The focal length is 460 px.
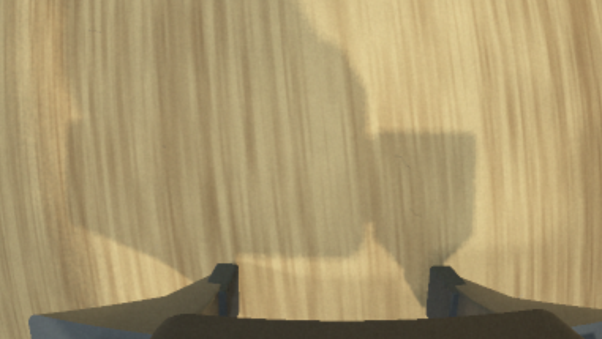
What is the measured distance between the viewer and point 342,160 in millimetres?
137

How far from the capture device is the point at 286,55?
13.5cm

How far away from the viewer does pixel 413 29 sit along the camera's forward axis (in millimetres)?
133

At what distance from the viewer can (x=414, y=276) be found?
13.9cm

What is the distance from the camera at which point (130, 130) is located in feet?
0.45

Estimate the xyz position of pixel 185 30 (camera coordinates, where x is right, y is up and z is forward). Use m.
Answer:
(-0.035, 0.042, 0.134)

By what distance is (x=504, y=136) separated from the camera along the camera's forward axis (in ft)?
0.45

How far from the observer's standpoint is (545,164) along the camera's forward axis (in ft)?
0.45

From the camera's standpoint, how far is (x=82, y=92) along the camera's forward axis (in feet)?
0.45

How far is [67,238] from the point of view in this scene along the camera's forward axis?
0.14m

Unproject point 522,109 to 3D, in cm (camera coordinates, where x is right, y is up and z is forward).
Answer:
(7.0, 1.8, 13.5)
